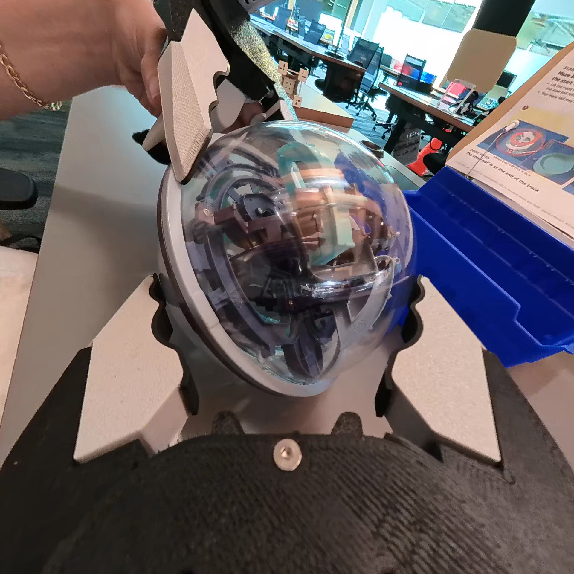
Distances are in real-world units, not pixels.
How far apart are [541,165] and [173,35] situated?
1.471 feet

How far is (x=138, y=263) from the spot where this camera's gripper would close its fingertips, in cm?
15.8

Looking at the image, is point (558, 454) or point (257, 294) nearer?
point (558, 454)

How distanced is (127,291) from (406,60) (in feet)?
16.974

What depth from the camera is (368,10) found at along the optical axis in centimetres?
482.2

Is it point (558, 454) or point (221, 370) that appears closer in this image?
point (558, 454)

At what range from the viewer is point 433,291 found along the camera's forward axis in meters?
0.107

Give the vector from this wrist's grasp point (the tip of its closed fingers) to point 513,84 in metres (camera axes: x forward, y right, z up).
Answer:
(4.463, 4.341, 3.873)

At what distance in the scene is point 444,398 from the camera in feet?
0.211

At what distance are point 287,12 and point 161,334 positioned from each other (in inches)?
260.65

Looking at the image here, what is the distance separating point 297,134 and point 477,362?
0.386 ft

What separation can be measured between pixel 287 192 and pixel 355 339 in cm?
7.2

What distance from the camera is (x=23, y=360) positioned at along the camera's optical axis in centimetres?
15.4

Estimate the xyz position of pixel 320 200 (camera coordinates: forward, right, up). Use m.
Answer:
(0.103, 0.014, 0.037)

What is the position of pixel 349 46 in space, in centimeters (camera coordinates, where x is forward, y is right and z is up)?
(422.5, 108.8, 421.4)

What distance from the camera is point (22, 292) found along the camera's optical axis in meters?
0.228

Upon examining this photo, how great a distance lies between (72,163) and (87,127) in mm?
113

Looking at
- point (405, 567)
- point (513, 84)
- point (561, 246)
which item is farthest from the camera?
point (513, 84)

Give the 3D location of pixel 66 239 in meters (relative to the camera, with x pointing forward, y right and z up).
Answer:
(0.223, -0.204, 0.044)

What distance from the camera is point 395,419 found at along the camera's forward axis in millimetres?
69

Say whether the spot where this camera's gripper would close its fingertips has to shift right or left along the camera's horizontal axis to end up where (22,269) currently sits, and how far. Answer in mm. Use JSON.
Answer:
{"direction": "left", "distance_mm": 270}

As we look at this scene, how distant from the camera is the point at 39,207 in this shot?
116.9cm

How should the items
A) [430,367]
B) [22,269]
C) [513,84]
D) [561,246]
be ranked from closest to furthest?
[430,367]
[22,269]
[561,246]
[513,84]

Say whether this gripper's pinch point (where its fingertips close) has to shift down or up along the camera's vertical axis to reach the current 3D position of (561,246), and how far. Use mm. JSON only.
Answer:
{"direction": "up", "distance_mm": 33}

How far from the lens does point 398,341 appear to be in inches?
9.92

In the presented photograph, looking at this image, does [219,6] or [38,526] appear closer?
[38,526]

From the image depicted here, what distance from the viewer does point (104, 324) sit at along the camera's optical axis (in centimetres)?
18.2
